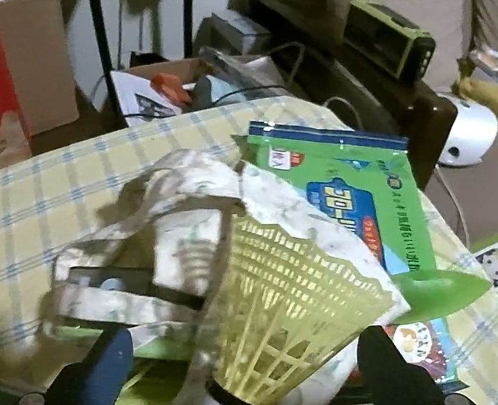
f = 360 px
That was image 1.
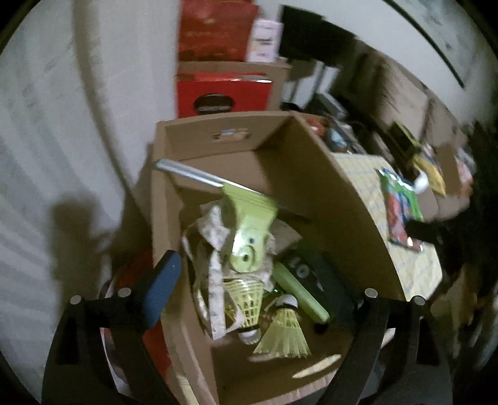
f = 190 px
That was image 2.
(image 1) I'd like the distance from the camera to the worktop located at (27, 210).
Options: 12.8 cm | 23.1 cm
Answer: 23.1 cm
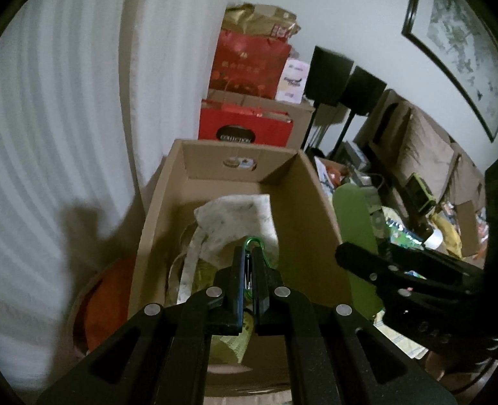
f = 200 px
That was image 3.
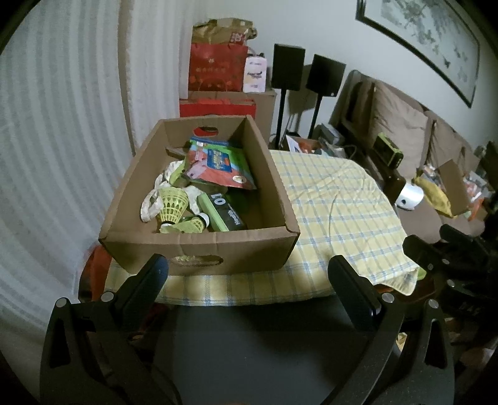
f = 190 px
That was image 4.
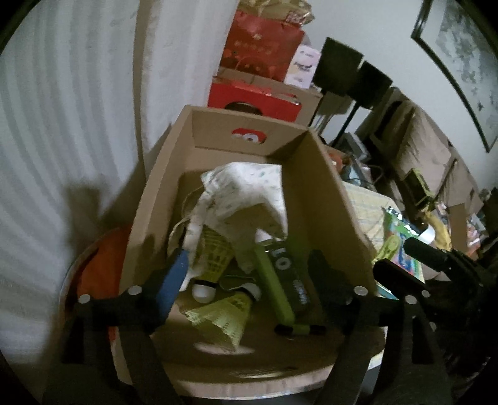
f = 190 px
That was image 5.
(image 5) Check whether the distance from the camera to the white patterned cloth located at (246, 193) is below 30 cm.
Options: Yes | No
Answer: Yes
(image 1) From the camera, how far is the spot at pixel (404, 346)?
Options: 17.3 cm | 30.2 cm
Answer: 17.3 cm
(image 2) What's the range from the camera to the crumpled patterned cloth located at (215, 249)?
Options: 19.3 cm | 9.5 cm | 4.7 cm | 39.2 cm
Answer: 19.3 cm
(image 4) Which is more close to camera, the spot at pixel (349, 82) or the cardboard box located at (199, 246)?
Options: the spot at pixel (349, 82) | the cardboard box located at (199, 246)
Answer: the cardboard box located at (199, 246)
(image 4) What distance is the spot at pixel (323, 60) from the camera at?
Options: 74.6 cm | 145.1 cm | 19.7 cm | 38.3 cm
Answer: 74.6 cm
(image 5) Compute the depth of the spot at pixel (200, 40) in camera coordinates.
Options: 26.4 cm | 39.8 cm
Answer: 26.4 cm
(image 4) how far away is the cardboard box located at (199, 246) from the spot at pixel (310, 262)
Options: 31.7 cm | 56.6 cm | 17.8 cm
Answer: 17.8 cm
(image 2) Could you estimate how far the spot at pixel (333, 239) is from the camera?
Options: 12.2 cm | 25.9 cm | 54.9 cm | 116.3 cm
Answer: 25.9 cm
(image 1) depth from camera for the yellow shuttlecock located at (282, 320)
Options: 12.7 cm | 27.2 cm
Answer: 12.7 cm
